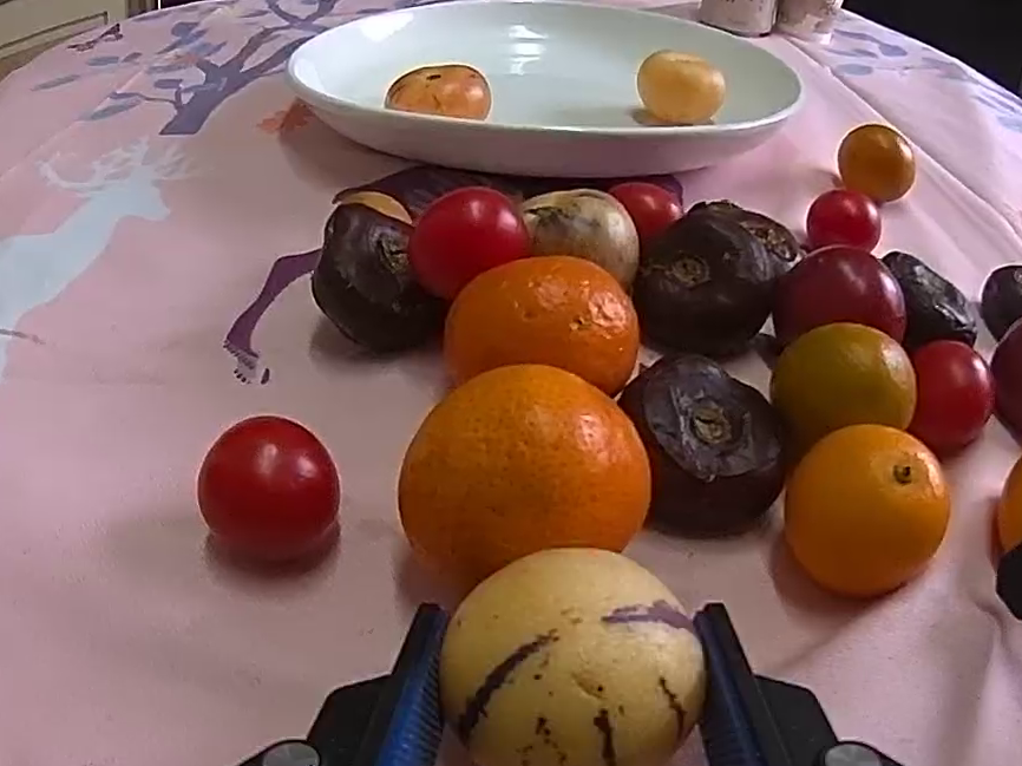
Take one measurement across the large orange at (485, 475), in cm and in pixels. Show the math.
True size ≈ 4.5 cm
Opposite edges: (397, 496), (640, 440)
Size in pixels = √((640 − 397)² + (496 − 440)²) = 249 px
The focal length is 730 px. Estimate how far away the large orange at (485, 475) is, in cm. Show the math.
Distance = focal length × true size ÷ size in pixels = 730 × 4.5 ÷ 249 = 13.2 cm
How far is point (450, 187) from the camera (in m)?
0.270
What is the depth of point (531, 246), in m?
0.189
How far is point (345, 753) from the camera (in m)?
0.079
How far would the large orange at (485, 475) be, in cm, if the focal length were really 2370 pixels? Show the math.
Distance = focal length × true size ÷ size in pixels = 2370 × 4.5 ÷ 249 = 42.8 cm
